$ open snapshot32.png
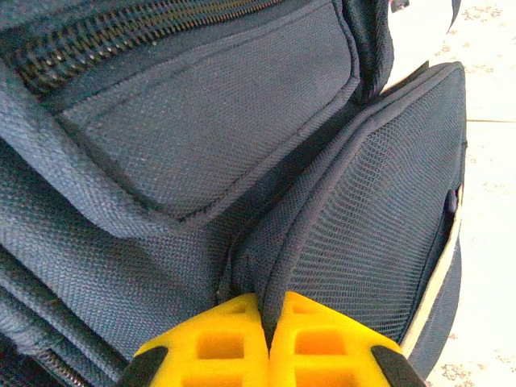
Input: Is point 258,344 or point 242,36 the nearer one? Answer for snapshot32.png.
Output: Of point 258,344 and point 242,36, the camera is closer to point 258,344.
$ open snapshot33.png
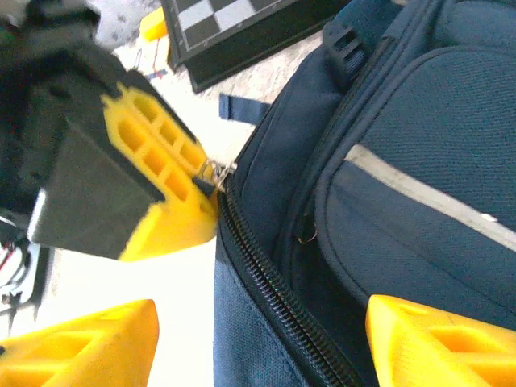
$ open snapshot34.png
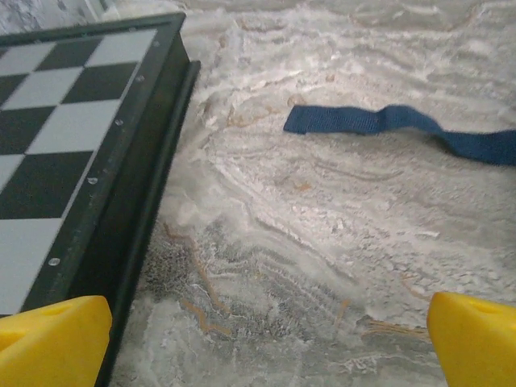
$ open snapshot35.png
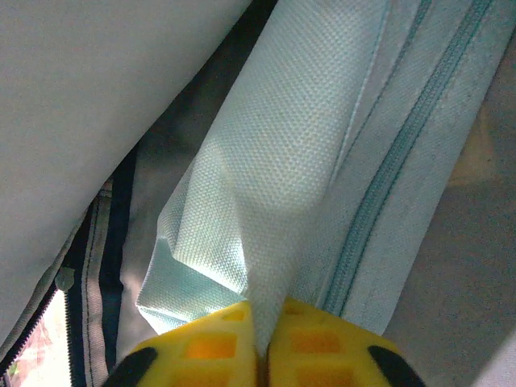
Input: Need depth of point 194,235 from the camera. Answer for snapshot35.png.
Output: The depth of point 194,235 is 3.7 in.
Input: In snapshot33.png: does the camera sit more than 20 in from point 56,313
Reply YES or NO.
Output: NO
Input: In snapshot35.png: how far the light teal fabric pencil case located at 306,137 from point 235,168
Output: distance from the light teal fabric pencil case located at 306,137 to point 235,168 is roughly 0.8 in
